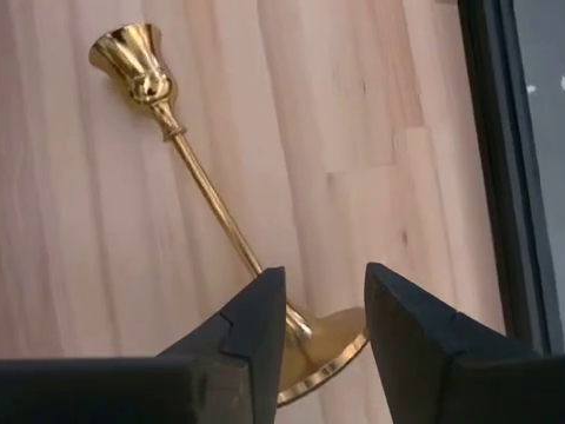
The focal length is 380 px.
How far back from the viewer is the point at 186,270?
188mm

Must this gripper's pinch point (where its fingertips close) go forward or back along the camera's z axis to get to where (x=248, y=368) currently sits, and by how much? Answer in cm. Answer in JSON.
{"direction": "back", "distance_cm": 5.4}

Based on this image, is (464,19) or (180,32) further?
(464,19)

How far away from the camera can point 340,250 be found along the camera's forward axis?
0.212 m

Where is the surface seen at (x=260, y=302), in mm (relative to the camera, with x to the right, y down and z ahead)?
(-4, 18, 77)

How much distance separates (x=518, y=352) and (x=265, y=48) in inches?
7.38

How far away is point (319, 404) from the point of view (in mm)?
205

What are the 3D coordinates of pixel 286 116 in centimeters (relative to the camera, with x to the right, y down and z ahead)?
(0.2, -5.1, 20.6)

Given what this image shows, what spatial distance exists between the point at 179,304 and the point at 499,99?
222mm

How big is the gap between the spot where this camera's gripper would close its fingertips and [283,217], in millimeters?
96

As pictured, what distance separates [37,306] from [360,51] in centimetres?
21.1

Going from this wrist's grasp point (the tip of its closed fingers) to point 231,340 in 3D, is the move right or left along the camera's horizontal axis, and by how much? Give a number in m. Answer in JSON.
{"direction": "left", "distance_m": 0.022}

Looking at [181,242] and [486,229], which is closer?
[181,242]

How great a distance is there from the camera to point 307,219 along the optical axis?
0.678 ft

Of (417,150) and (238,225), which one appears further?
(417,150)

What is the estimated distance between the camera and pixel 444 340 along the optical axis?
63 millimetres

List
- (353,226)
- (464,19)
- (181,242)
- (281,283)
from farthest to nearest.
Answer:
1. (464,19)
2. (353,226)
3. (181,242)
4. (281,283)

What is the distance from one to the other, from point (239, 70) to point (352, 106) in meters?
0.066

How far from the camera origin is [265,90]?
203mm

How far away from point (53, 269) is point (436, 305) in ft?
0.539

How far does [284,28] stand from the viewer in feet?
0.681

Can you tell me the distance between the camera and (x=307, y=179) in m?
0.208

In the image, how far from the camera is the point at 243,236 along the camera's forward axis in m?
0.195

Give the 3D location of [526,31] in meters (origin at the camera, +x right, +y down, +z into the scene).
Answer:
(0.166, -0.123, 0.253)

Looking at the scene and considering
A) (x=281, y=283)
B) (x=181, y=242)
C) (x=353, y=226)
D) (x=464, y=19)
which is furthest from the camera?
(x=464, y=19)

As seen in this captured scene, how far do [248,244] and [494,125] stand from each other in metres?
0.170

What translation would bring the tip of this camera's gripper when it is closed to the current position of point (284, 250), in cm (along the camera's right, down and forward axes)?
(-1.2, 0.1, 9.4)
